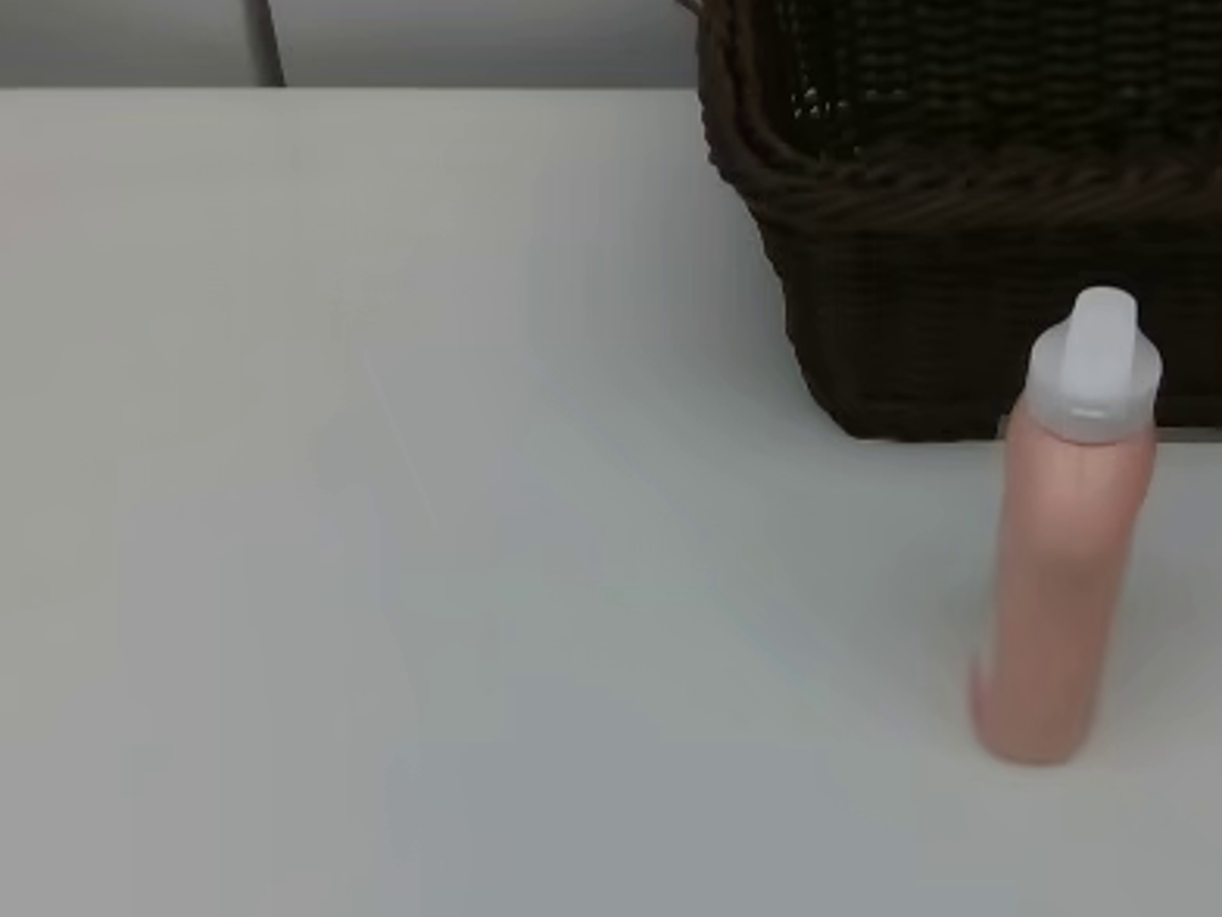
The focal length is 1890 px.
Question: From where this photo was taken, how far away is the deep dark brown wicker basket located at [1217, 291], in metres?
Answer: 0.490 m

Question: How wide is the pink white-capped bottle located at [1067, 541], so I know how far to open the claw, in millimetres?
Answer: 28 mm

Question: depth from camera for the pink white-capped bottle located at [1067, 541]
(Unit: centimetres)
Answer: 40.8 cm

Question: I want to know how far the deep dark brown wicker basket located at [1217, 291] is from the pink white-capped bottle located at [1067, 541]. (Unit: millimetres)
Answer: 121 mm

